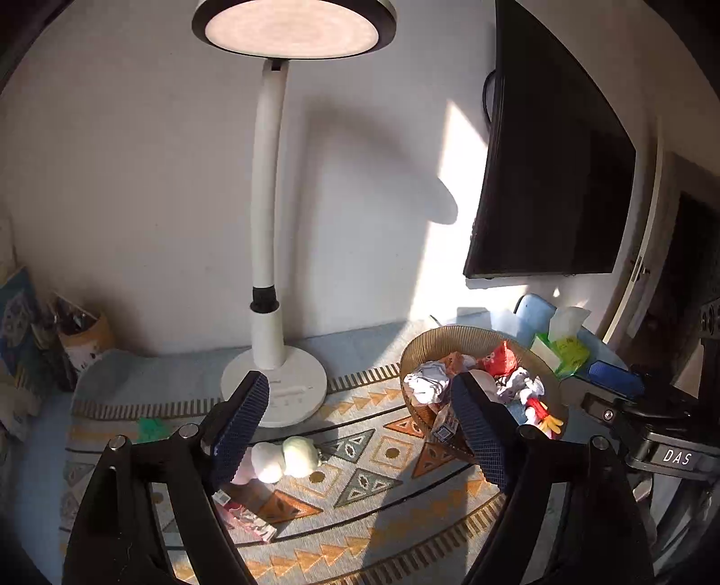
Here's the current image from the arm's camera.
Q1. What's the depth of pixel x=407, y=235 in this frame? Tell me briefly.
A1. Maybe 46.6 centimetres.

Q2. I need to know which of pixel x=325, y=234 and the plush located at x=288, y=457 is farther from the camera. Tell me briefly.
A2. The farther one is pixel x=325, y=234.

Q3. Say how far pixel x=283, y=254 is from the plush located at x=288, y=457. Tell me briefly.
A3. ~27.9 centimetres

